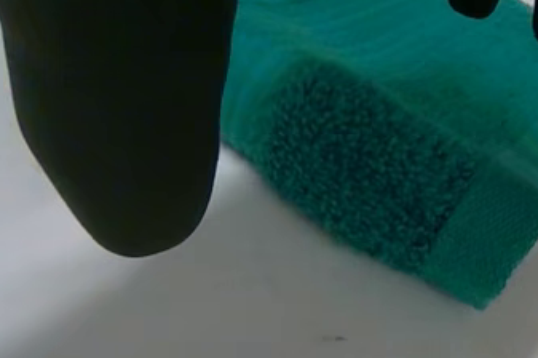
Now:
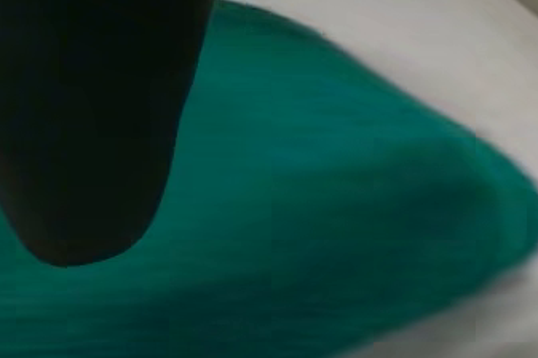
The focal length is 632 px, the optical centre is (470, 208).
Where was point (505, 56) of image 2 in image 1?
out of view
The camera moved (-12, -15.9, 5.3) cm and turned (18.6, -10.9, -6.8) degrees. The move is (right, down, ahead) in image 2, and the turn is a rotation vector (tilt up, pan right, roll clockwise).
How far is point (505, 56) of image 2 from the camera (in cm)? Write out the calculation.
In image 1: out of view, so can't triangulate
Depth by eye ≈ 56.9 cm
